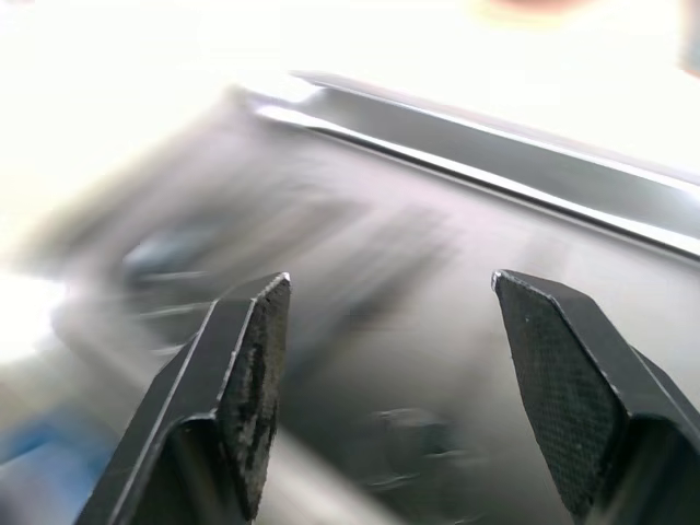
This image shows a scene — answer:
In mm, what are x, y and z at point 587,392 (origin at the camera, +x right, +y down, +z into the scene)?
(36, 20, 63)

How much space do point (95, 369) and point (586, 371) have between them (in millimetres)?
179

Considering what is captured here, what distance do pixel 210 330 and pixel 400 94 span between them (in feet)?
0.691

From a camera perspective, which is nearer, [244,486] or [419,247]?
[244,486]

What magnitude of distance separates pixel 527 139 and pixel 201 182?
6.87 inches

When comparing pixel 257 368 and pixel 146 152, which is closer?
pixel 257 368

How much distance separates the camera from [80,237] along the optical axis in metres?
0.212

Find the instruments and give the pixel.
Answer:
(406,439)

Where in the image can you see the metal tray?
(459, 329)

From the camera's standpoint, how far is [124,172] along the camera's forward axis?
238 millimetres

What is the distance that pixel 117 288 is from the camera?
0.194 metres

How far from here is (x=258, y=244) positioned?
0.684ft

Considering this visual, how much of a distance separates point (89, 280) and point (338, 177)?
0.436ft

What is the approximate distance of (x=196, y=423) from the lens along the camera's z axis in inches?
2.25

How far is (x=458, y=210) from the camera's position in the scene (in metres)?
0.215

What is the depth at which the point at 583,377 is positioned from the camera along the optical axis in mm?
64

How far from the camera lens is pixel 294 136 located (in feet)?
0.835

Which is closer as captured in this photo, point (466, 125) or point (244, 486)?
point (244, 486)

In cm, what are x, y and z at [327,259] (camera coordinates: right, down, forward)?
(-1.0, 0.0, 20.1)
